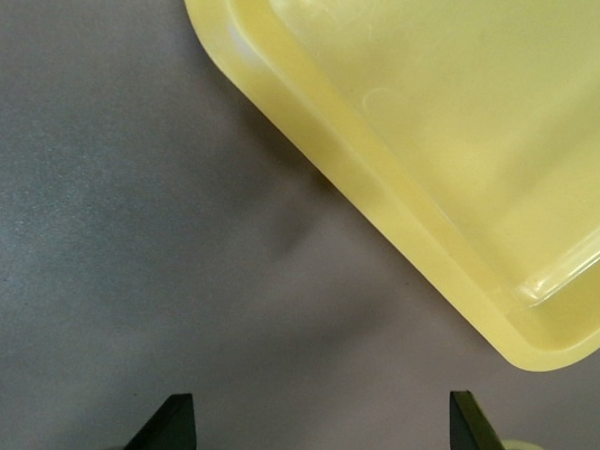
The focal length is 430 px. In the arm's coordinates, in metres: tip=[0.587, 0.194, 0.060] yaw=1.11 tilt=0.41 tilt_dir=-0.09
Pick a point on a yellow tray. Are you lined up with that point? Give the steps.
Yellow tray: pixel (511, 120)
Going straight down, the gripper lands at: (307, 302)
Error right in the picture ≈ 0.096 m
Error up in the picture ≈ 0.086 m
Picture right, in the arm's axes = (cos(yaw), sin(yaw)) = (cos(1.11), sin(1.11)) = (0.445, 0.896)
Picture up, in the arm's axes = (-sin(yaw), cos(yaw)) = (-0.896, 0.445)
Move = error right × picture right + error up × picture up = 0.096 × (0.445, 0.896) + 0.086 × (-0.896, 0.445) = (-0.034, 0.124) m
New position = tip + move = (0.587, 0.194) + (-0.034, 0.124) = (0.553, 0.318) m
Length of the move = √((-0.034)² + 0.124²) = 0.129 m
Lined up (within 0.02 m)? 0.129 ≥ 0.02, so no
